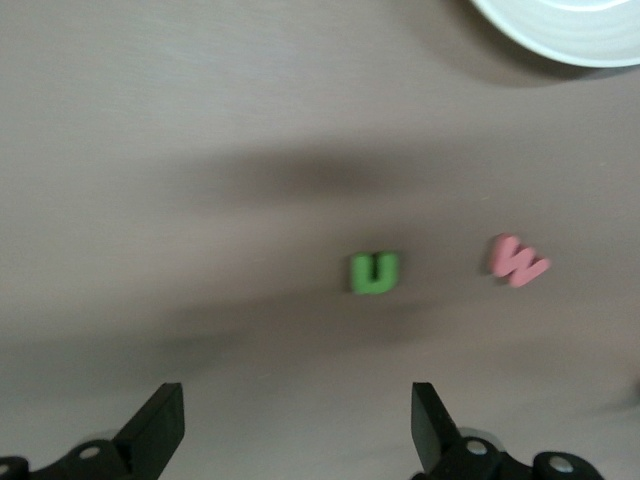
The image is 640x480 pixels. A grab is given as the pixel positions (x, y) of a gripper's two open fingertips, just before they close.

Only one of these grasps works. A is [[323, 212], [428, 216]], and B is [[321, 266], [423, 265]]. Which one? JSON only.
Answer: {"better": "B", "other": "misses"}

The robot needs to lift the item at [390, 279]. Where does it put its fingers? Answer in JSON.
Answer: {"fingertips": [[373, 308], [374, 229]]}

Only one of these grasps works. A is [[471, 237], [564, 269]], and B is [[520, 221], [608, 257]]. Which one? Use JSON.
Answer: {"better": "A", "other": "misses"}

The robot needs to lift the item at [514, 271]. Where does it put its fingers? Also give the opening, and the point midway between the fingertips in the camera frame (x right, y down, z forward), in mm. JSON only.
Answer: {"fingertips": [[489, 290], [537, 231]], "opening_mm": 46, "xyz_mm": [118, 11, 239]}

